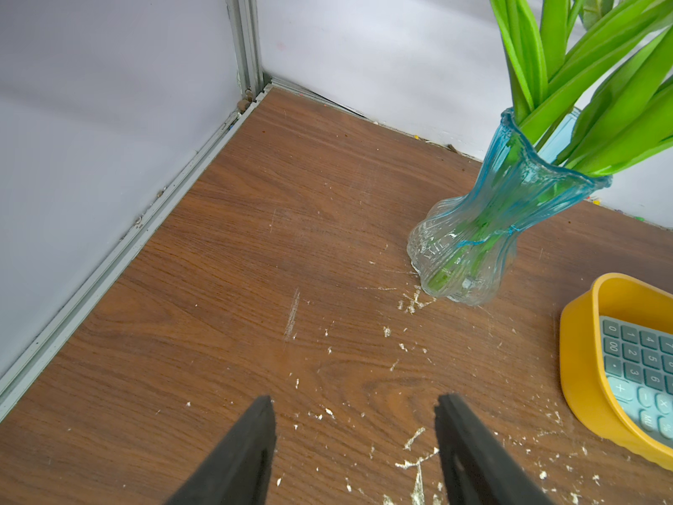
Along the approach axis only, how far from the fingertips to the vase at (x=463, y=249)? [cm] Number only.
Answer:
18.5
Tell me the along-axis distance from the gripper's tips to the calculator at (x=656, y=365). [cm] Number only.
Answer:
16.4
what sideways move puts the gripper in line with the vase? [cm]
Answer:
10.9 right
distance left right from fingers to the calculator at (x=656, y=365)? [cm]
Answer:
34.2 right
